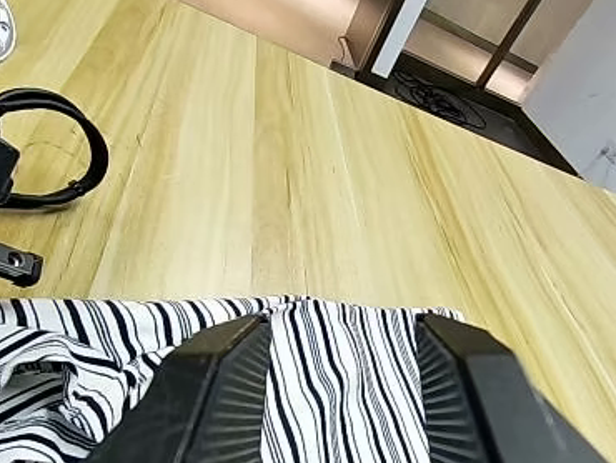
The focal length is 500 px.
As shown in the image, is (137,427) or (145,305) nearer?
(137,427)

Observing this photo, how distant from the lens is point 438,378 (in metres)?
0.08

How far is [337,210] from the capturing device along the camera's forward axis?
0.41 metres

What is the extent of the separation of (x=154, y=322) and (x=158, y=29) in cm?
37.6

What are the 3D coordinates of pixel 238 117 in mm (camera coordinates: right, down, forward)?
(-59, -98, 467)

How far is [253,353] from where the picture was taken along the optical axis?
0.09 meters

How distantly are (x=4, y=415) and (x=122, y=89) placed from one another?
0.29 m

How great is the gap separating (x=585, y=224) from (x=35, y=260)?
2.013 feet

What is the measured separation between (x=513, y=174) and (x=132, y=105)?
468 mm

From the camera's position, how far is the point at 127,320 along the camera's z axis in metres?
0.24

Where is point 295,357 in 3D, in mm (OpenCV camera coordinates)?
(-7, 69, 273)

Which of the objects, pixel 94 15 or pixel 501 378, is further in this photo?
pixel 94 15

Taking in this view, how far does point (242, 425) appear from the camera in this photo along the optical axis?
0.08 m

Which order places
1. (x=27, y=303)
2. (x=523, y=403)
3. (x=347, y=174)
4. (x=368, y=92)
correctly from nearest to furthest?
(x=523, y=403), (x=27, y=303), (x=347, y=174), (x=368, y=92)

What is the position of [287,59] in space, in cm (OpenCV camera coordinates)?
(-2.2, -19.9, 62.6)

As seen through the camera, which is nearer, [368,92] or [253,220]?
[253,220]

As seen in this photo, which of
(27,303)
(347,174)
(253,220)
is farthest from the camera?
(347,174)

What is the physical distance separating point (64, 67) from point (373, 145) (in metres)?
0.28

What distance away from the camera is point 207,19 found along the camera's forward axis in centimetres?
61.1

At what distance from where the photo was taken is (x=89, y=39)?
1.509 feet

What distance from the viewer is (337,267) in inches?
13.98

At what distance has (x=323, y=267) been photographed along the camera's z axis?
1.146 feet
